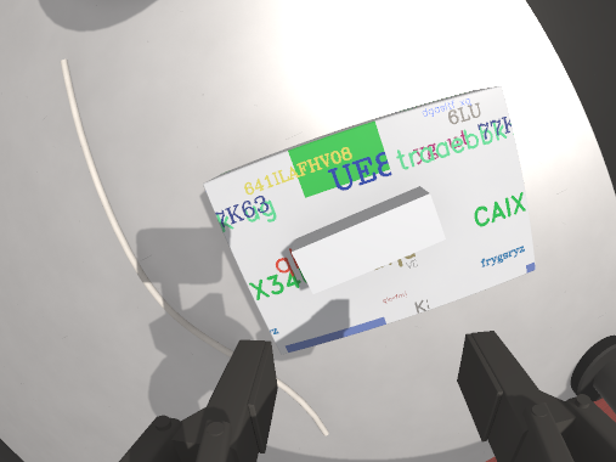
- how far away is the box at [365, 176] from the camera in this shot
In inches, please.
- 9 inches.
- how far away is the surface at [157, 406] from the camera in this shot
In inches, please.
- 14 inches.
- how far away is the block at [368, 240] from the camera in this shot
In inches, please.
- 8 inches.
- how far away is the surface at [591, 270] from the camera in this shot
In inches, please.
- 11 inches.
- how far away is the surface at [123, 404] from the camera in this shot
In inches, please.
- 14 inches.
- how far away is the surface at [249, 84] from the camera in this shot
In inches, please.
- 10 inches.
